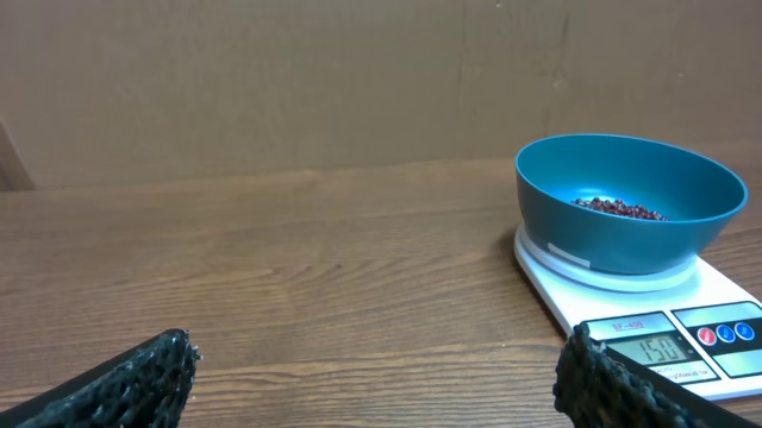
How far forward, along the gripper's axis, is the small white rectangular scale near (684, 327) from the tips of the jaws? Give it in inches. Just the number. 6
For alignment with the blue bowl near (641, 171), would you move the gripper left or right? right
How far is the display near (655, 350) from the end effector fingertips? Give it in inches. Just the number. 10
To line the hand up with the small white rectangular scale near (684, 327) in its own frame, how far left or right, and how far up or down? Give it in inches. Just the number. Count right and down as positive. (9, 5)
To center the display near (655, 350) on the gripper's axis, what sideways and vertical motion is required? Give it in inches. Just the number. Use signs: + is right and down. (8, 5)
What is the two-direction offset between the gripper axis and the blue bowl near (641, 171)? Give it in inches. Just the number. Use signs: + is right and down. (10, 2)
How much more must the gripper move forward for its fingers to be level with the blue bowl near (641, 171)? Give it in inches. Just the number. 11
